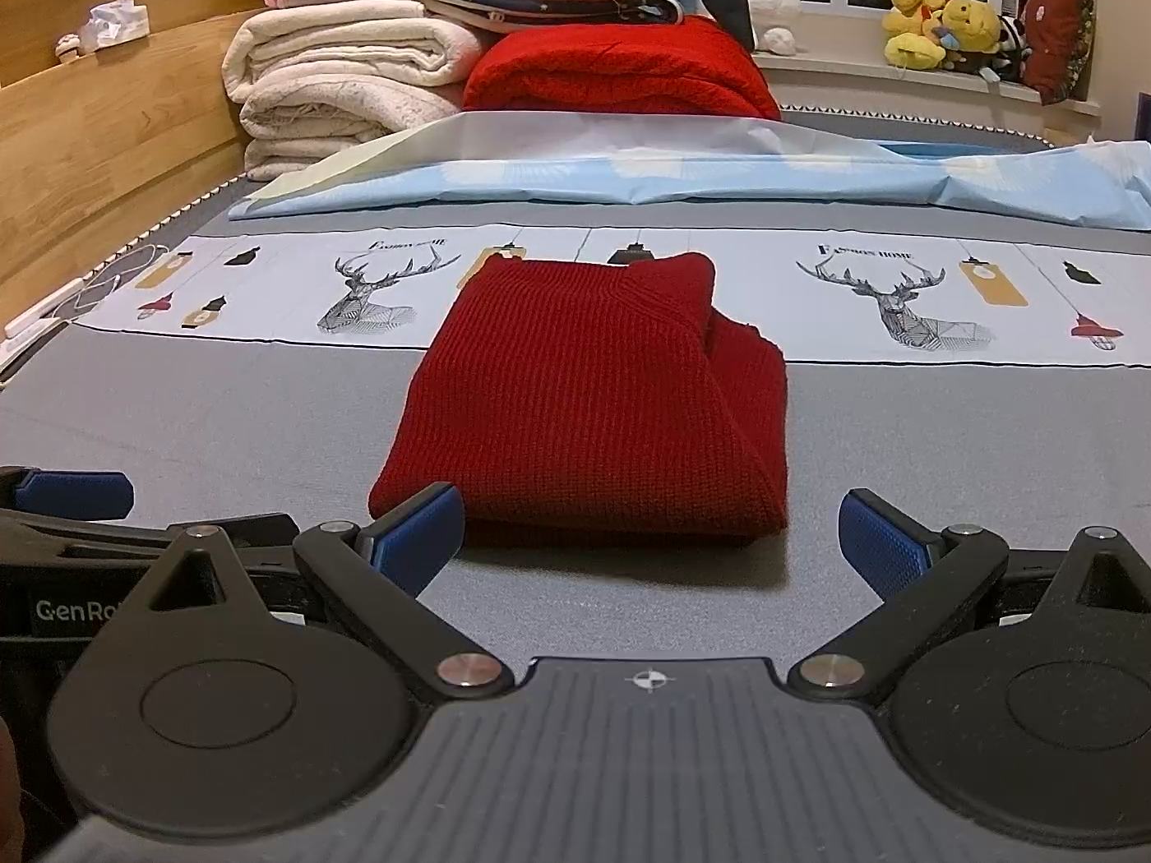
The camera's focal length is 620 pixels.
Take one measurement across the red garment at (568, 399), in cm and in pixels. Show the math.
Physical size ≈ 28.0 cm
Opposite edges: (406, 402), (785, 397)
Size in the image = √((785 − 406)² + (402 − 397)²) = 379 px
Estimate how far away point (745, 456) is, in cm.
33.8
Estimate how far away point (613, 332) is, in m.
0.429
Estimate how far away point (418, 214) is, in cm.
88.9
